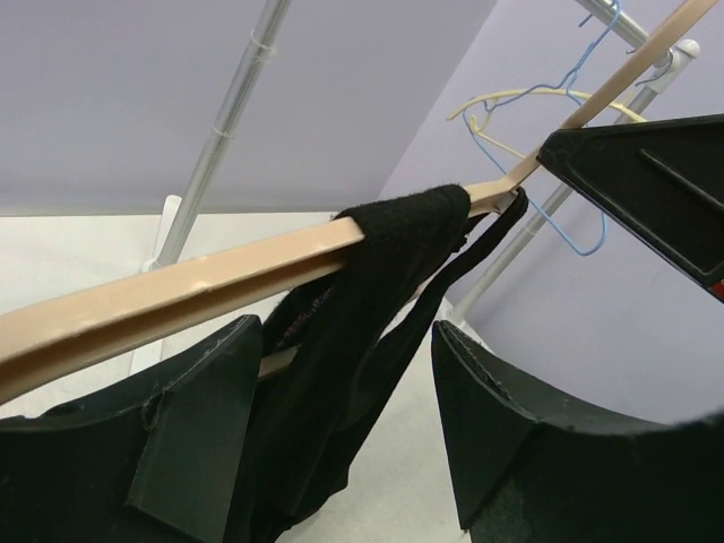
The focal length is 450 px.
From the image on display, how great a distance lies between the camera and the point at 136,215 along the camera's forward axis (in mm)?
696

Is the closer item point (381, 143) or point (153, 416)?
point (153, 416)

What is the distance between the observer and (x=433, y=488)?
594 mm

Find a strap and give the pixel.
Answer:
[396,243]

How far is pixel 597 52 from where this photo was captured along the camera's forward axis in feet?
2.484

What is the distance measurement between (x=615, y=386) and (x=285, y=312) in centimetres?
82.0

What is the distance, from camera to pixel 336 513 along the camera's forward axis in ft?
1.663

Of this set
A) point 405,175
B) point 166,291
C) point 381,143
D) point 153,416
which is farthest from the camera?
point 405,175

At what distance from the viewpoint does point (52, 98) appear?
550 mm

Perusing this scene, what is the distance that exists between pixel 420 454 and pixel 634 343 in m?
0.445

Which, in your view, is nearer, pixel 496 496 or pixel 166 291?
pixel 496 496

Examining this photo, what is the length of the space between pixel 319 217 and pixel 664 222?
0.819 m

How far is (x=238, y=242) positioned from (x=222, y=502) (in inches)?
26.94

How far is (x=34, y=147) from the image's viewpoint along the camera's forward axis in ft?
1.898

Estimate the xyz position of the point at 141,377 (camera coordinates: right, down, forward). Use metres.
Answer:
(-0.046, 0.021, 0.094)

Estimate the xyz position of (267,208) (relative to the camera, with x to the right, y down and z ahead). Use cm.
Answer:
(-19.2, -14.2, 93.0)

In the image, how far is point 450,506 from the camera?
586 mm

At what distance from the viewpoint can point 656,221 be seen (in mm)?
172
